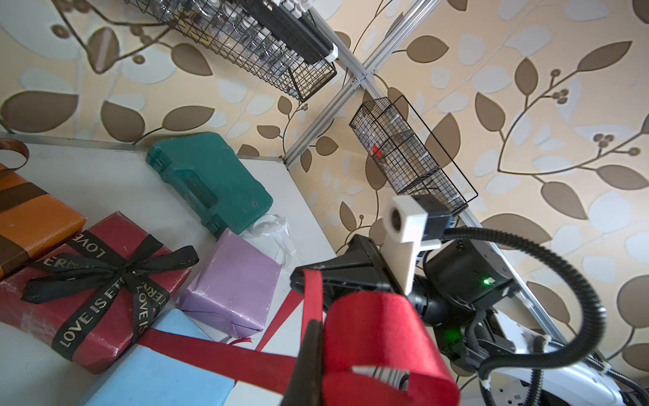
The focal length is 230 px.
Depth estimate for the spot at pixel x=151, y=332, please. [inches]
10.7 inches

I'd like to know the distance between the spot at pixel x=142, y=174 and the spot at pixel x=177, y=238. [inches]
5.8 inches

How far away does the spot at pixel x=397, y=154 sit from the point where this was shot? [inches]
27.8 inches

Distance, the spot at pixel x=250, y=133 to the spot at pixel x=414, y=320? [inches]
28.5 inches

